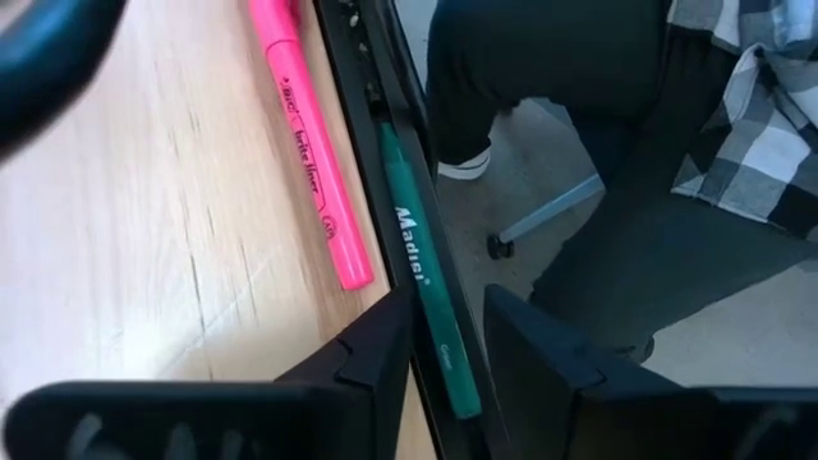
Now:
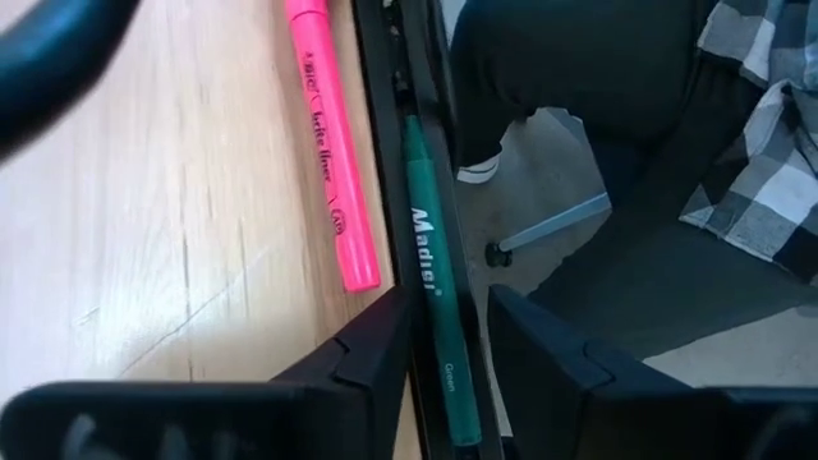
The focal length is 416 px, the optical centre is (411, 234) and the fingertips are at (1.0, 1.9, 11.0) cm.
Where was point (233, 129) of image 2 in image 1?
[224, 153]
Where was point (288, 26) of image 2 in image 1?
[264, 55]
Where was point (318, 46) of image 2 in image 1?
[294, 71]
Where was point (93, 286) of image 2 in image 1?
[115, 310]
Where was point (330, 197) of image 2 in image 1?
[319, 206]
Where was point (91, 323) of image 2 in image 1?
[118, 345]
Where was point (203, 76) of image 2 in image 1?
[192, 108]
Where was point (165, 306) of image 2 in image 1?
[182, 320]
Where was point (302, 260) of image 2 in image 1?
[301, 267]
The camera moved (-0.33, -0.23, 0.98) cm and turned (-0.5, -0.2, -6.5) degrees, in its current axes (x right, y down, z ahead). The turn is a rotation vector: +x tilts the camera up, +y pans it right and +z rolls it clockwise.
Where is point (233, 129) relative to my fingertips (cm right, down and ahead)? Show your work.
Match in image 1: (224, 153)
Lens distortion: small
Corrected for the turn = (224, 153) rotated by (0.5, 0.2, 6.5) degrees = (236, 129)
Shift in x = 236 − 233 = 3 px, too small to triangulate
Depth by eye ≈ 10.5 cm
Right of the camera = (x − centre x) × depth ÷ focal length = (233 − 411) × 10.5 ÷ 416 = -4.5 cm
Down from the camera = (y − centre y) × depth ÷ focal length = (129 − 234) × 10.5 ÷ 416 = -2.7 cm
From the fingertips = (right, down, depth) − fingertips = (-4.5, -2.7, 10.5) − (1.0, 1.9, 11.0) = (-5.5, -4.6, -0.5) cm
Is that point where the fingertips would close? no
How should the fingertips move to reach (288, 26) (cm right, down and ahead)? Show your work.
Match in image 1: (264, 55)
Lens distortion: small
Corrected for the turn = (264, 55) rotated by (0.5, 0.2, 6.5) degrees = (287, 35)
Shift in y = 35 − 26 = 9 px, too small to triangulate
Depth by eye ≈ 11.1 cm
Right of the camera = (x − centre x) × depth ÷ focal length = (288 − 411) × 11.1 ÷ 416 = -3.3 cm
Down from the camera = (y − centre y) × depth ÷ focal length = (26 − 234) × 11.1 ÷ 416 = -5.5 cm
From the fingertips = (right, down, depth) − fingertips = (-3.3, -5.5, 11.1) − (1.0, 1.9, 11.0) = (-4.3, -7.4, 0.1) cm
Is that point where the fingertips would close? no
